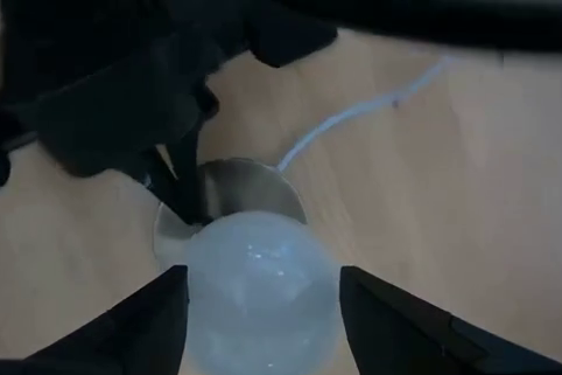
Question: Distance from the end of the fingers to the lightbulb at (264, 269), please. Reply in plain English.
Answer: The lightbulb at (264, 269) sits 0.3 inches from the gripper's fingertips.

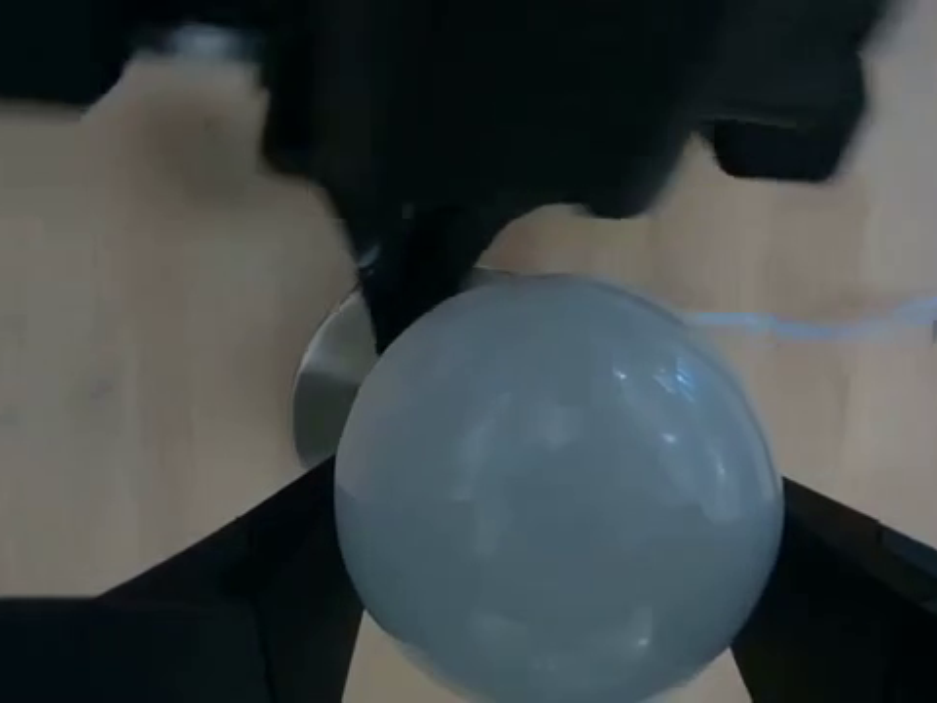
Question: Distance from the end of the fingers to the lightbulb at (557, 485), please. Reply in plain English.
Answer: The lightbulb at (557, 485) sits 1.5 inches from the gripper's fingertips.

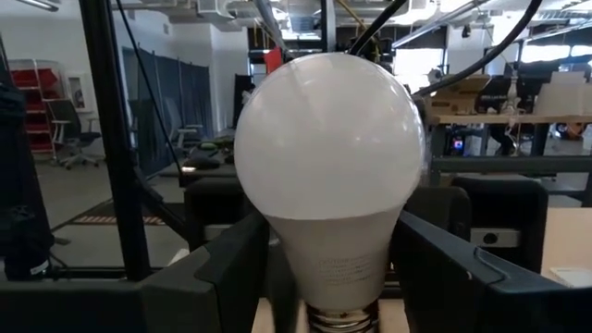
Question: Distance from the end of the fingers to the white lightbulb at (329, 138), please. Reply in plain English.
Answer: The white lightbulb at (329, 138) sits 1.9 inches from the gripper's fingertips.

